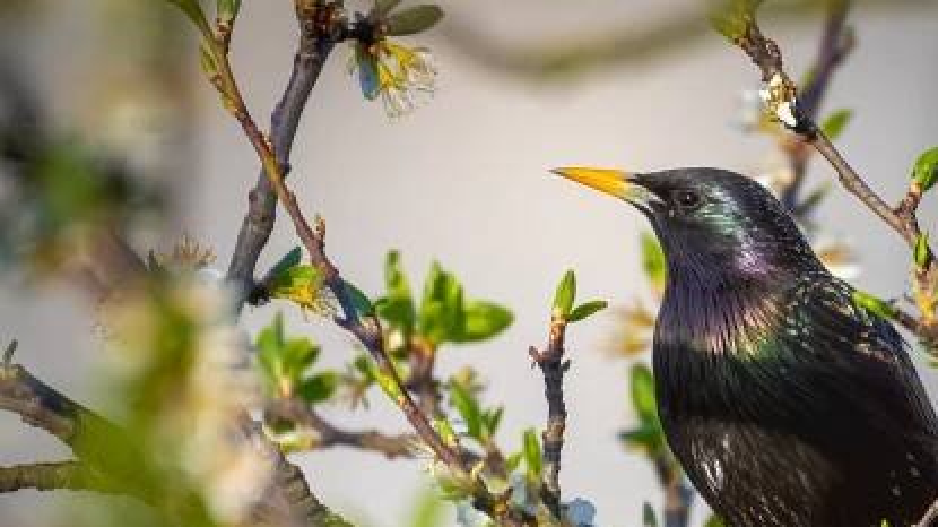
I'd like the distance from the camera to the spot at pixel (674, 349). Round it.
Roughly 96 cm.
What depth does the camera see the tree branch at (554, 408) at? Round it.
Roughly 67 cm.
What's the depth of the spot at pixel (749, 464) in this frame? Round it.
Roughly 95 cm.
Is the spot at pixel (148, 444) nearer to the camera than the spot at pixel (756, 347), or the other way round?
The spot at pixel (148, 444).
